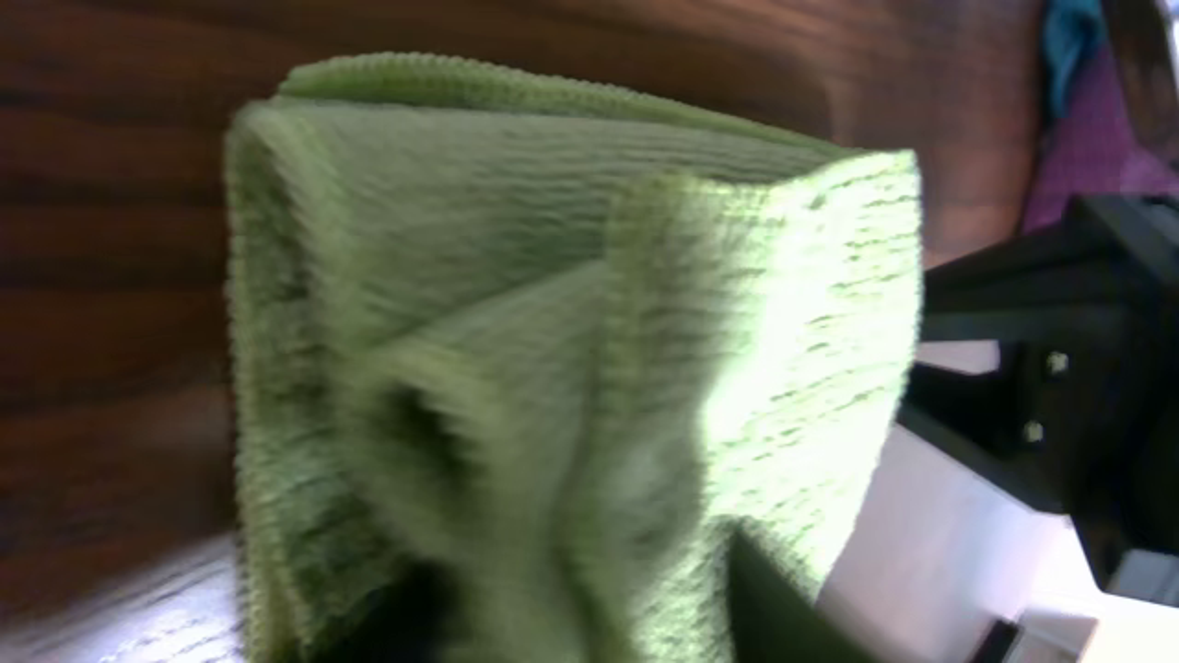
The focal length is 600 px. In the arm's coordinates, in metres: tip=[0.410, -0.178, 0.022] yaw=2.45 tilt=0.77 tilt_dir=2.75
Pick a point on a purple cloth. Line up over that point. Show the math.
Purple cloth: at (1095, 162)
Going straight down, the gripper lands at: (476, 473)
Gap right in the image ≈ 0.336 m
Gap up in the image ≈ 0.068 m
Image right, in the arm's axes = (cos(yaw), sin(yaw)) = (cos(2.45), sin(2.45)) = (-0.770, 0.638)
Image up, in the arm's axes = (-sin(yaw), cos(yaw)) = (-0.638, -0.770)
Move = gap right × image right + gap up × image up = 0.336 × (-0.770, 0.638) + 0.068 × (-0.638, -0.770) = (-0.302, 0.162) m
Target = tip + move = (0.410, -0.178) + (-0.302, 0.162) = (0.108, -0.016) m
Distance to move = √((-0.302)² + 0.162²) = 0.343 m
Lined up before the move (within 0.02 m)? 0.343 ≥ 0.02, so no
